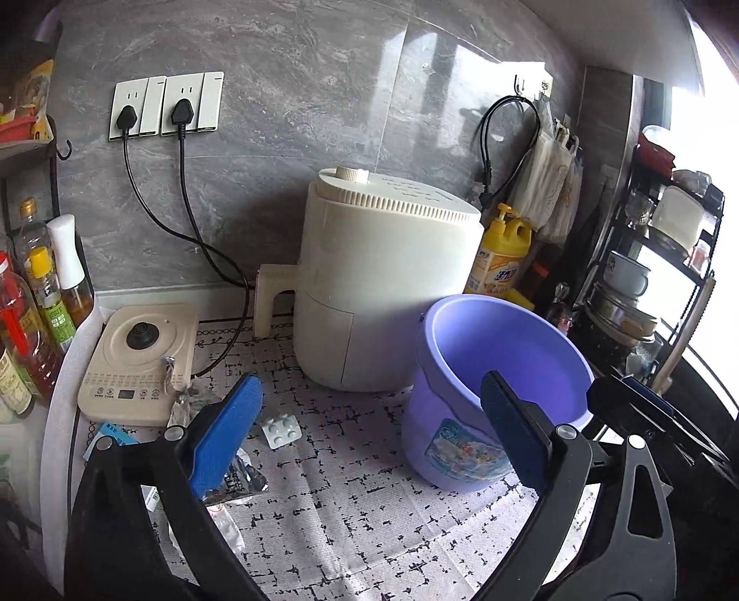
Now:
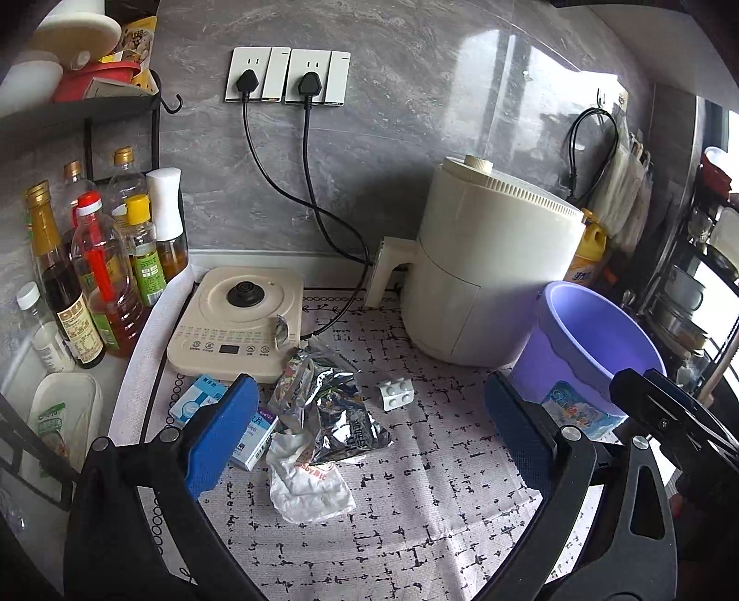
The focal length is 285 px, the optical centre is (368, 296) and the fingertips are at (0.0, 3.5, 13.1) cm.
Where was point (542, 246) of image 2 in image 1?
[428, 260]
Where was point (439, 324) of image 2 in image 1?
[322, 354]
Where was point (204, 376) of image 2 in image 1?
[107, 422]
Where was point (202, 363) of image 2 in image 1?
[105, 409]
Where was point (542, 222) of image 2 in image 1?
[424, 233]
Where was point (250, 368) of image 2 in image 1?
[143, 412]
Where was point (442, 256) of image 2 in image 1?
[313, 283]
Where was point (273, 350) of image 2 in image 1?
[162, 393]
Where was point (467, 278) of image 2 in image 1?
[338, 305]
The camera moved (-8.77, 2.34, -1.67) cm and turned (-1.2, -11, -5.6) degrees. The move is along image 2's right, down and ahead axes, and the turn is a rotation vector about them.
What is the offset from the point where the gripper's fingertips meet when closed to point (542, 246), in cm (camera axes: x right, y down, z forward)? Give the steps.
In image 1: (428, 260)
Lens distortion: too large to triangulate
Depth ≈ 27.2 cm
Right of the camera ≈ 19.4 cm
Down from the camera ≈ -5.5 cm
Offset = (right, down, depth) - fingertips = (19.4, -5.5, 27.2) - (0.0, 3.5, 13.1) = (19.4, -9.0, 14.1) cm
Is that point where the fingertips would close? no
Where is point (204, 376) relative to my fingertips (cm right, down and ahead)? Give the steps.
In image 1: (107, 422)
Lens distortion: too large to triangulate
Depth ≈ 27.3 cm
Right of the camera ≈ -18.5 cm
Down from the camera ≈ 9.1 cm
Offset = (right, down, depth) - fingertips = (-18.5, 9.1, 27.3) - (0.0, 3.5, 13.1) = (-18.5, 5.6, 14.2) cm
Is that point where the fingertips would close? no
